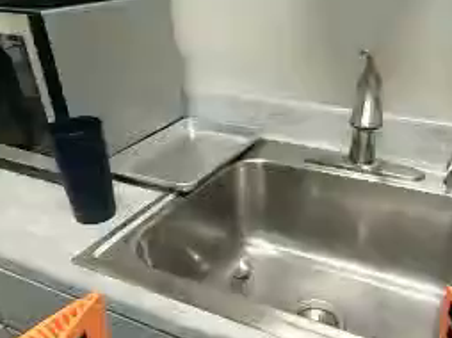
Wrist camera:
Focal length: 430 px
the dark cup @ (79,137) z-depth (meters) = 0.630
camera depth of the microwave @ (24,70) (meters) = 0.723
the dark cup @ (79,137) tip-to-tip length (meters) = 0.174
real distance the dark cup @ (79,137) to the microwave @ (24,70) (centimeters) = 21.2
